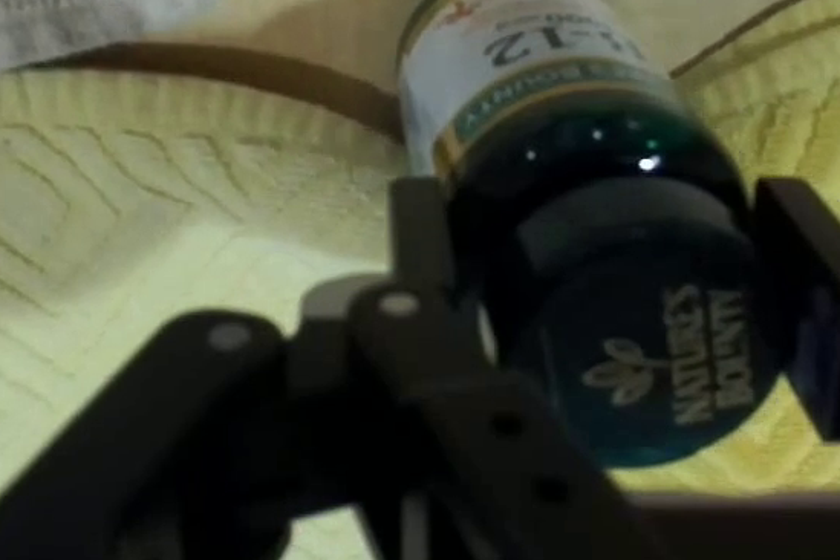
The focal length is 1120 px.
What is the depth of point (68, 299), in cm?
25.8
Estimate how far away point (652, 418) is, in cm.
15.6
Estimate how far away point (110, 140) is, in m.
0.243
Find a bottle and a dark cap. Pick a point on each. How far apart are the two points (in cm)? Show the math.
Bottle: at (597, 204), depth ~ 15.3 cm
Dark cap: at (631, 337), depth ~ 15.0 cm
Difference across the image ~ 1.8 cm
Depth difference = 15.3 - 15.0 = 0.3 cm
Distance = sqrt(difference across the image**2 + depth difference**2) = sqrt(1.8**2 + 0.3**2) = 1.8 cm
